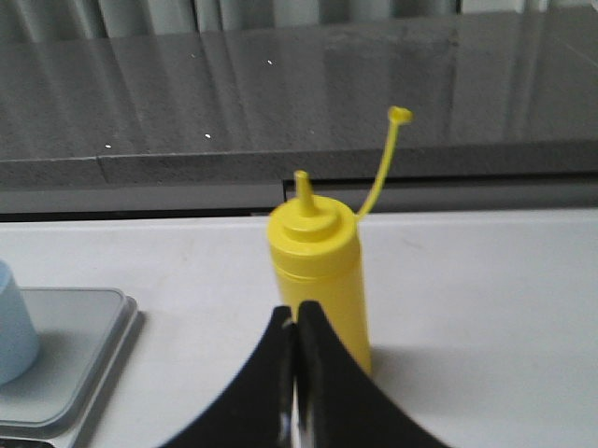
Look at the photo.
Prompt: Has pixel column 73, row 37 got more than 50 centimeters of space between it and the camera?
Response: Yes

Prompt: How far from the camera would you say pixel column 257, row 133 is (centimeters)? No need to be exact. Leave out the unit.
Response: 59

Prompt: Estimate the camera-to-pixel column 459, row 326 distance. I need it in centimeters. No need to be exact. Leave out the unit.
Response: 43

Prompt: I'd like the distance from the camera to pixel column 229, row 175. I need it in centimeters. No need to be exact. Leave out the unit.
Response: 56

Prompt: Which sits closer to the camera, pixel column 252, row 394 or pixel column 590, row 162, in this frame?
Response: pixel column 252, row 394

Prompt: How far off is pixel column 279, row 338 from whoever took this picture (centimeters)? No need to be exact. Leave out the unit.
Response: 9

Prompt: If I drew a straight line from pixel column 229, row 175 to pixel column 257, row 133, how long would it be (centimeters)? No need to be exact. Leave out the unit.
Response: 7

